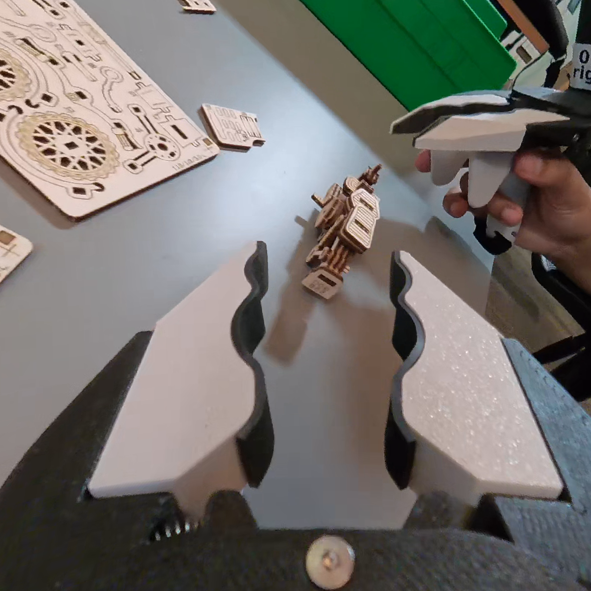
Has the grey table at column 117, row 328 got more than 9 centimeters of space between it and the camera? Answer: Yes
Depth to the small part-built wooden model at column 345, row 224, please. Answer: 18.4 centimeters
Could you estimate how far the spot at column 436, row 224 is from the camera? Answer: 33.0 centimeters
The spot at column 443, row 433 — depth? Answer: 6.9 centimeters
